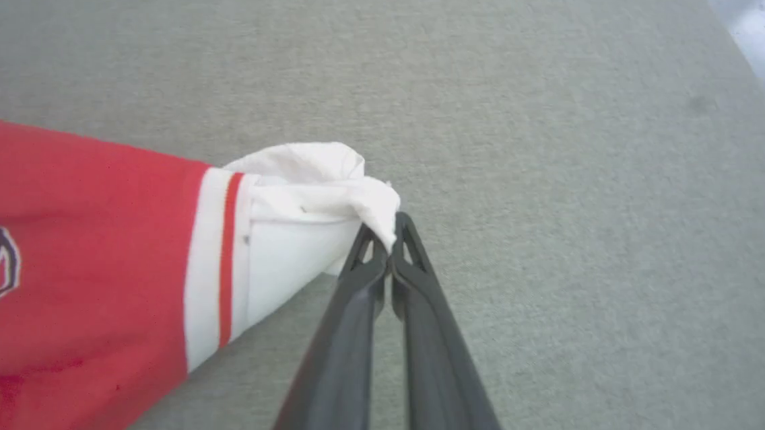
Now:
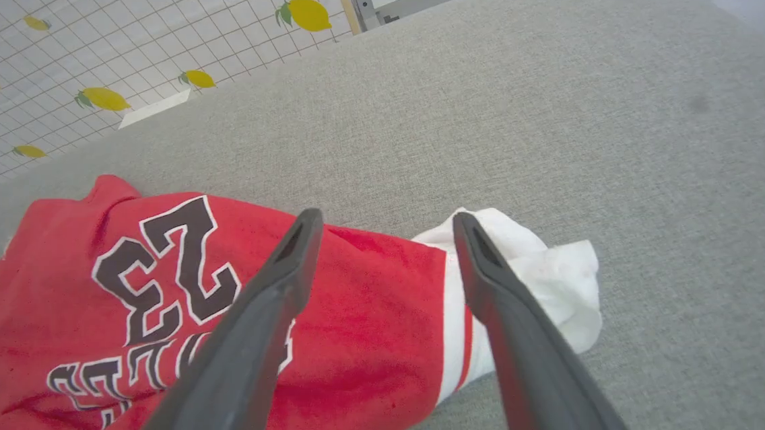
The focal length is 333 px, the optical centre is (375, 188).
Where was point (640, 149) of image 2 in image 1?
[619, 162]
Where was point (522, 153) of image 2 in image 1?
[504, 140]
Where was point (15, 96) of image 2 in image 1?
out of view
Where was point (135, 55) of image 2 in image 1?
out of view
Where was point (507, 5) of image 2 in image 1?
out of view
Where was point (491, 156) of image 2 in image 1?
[469, 136]
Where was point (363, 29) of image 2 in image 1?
out of view
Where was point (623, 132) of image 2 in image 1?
[608, 138]
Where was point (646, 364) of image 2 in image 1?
[579, 394]
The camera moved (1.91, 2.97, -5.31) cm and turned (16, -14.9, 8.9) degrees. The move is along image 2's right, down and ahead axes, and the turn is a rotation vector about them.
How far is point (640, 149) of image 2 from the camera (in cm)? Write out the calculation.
Match in image 1: (619, 162)
Lens distortion: small
Corrected for the turn = (619, 162) rotated by (-16, 14.9, -8.9) degrees = (786, 205)
Disparity in x = 786 − 640 = 146 px
Pixels from centre = 786 − 375 = 411 px
Depth = (focal length × move right − pixels from centre × move ahead) / disparity = (333 × 1.91 − 411 × (-5.31)) / 146 = (636.03 − (-2182.41)) / 146 = 2818.44 / 146 = 19.3 cm
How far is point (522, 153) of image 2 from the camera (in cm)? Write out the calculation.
Match in image 1: (504, 140)
Lens distortion: small
Corrected for the turn = (504, 140) rotated by (-16, 14.9, -8.9) degrees = (612, 204)
Disparity in x = 612 − 522 = 90 px
Pixels from centre = 612 − 375 = 237 px
Depth = (focal length × move right − pixels from centre × move ahead) / disparity = (333 × 1.91 − 237 × (-5.31)) / 90 = (636.03 − (-1258.47)) / 90 = 1894.5 / 90 = 21.1 cm
